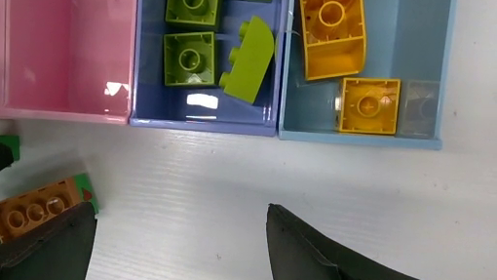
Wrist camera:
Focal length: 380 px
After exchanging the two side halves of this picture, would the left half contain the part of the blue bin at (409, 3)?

Yes

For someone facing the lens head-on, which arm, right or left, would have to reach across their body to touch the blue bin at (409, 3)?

Right

